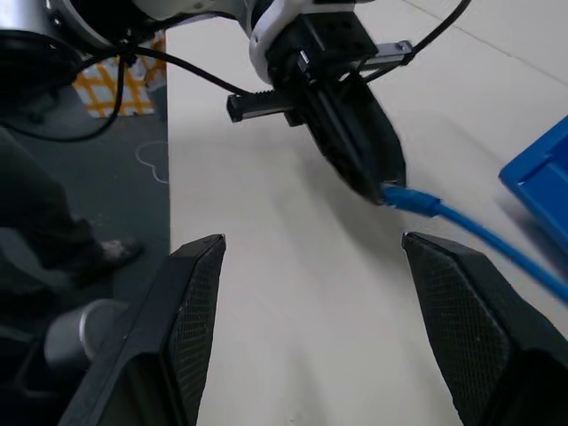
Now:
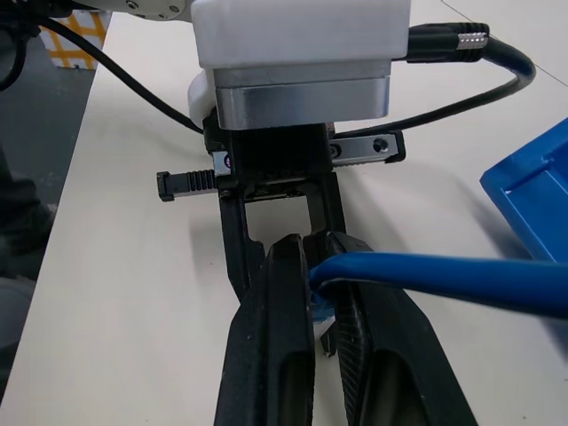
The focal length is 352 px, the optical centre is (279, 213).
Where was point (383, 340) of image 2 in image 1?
on the gripper
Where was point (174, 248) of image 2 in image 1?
[263, 255]
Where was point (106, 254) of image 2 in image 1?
hidden
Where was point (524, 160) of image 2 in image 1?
[531, 157]
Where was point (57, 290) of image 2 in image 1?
hidden
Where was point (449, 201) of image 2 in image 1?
[476, 196]
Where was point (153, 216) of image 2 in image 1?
[241, 234]
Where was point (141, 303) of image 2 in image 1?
[248, 298]
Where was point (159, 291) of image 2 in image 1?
[259, 288]
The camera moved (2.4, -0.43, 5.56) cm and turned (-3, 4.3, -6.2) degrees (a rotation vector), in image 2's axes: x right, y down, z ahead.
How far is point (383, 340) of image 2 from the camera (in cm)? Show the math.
In image 1: it moves with the camera, so can't triangulate
Estimated depth ≈ 6.1 cm
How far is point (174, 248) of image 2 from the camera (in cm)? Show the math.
In image 1: (263, 255)
Lens distortion: small
With the camera's turn undone = (263, 255) rotated by (3, -4.3, 6.2) degrees = (233, 233)
Disparity in x = 233 - 174 = 59 px
Pixels from centre = 233 - 279 = -46 px
Depth = (focal length × move right - pixels from centre × move ahead) / disparity = (352 × 2.4 - (-46) × 5.56) / 59 = (844.8 - (-255.76)) / 59 = 1100.56 / 59 = 18.7 cm
